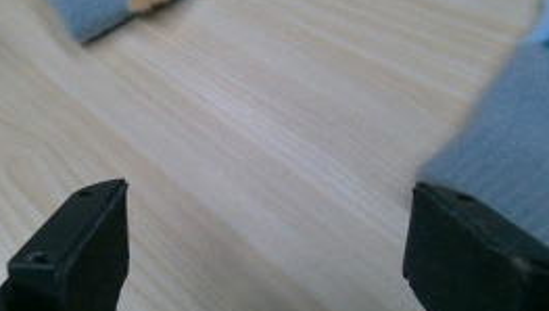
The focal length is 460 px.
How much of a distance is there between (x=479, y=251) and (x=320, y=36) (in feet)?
0.395

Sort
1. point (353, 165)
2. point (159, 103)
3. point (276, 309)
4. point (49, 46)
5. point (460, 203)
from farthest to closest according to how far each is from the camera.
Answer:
point (49, 46)
point (159, 103)
point (353, 165)
point (276, 309)
point (460, 203)

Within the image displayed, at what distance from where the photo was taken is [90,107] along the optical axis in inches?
6.91

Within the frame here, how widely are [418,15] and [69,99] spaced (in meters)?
0.140

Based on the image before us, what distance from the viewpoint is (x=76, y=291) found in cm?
6.5

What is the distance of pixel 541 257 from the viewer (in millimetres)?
71

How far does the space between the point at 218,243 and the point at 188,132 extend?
0.146 ft

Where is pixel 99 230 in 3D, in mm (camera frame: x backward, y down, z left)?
(-76, 13, 31)

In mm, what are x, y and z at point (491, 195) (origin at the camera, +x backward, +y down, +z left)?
(-142, 12, -64)

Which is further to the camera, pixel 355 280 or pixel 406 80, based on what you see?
pixel 406 80

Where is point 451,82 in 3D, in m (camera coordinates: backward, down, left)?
(-0.163, -0.025, -0.060)

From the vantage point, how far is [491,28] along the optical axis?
0.568 ft

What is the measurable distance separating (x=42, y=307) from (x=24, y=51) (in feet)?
0.564

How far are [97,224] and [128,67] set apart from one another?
0.400 feet

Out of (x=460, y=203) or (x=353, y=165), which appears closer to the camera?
(x=460, y=203)

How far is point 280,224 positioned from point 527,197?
0.072 m

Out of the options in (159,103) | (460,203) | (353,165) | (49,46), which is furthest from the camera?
(49,46)

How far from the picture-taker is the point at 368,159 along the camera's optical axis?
0.152 meters

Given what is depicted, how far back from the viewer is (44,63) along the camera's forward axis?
191 millimetres

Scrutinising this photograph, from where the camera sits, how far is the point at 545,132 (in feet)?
0.494

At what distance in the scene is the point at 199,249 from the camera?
142 mm

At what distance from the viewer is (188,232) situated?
0.145 meters

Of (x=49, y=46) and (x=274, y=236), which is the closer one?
(x=274, y=236)
